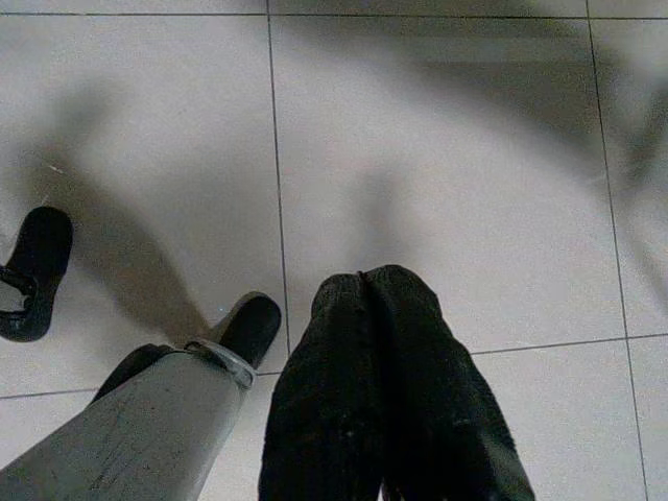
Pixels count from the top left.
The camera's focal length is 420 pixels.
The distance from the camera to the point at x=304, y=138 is 64.6 cm.
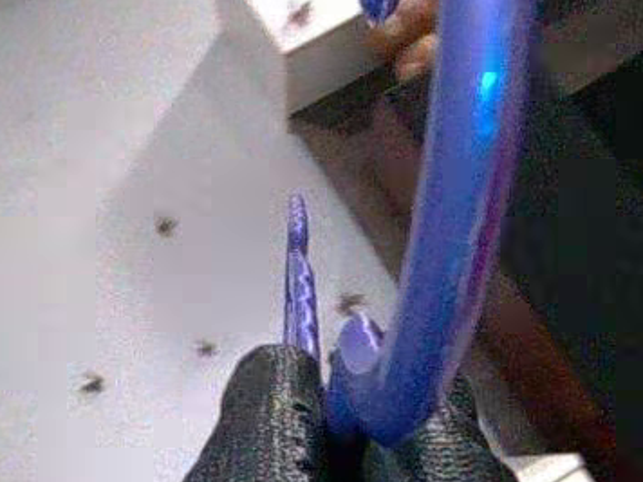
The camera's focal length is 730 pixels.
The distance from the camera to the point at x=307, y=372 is 8.1 cm.
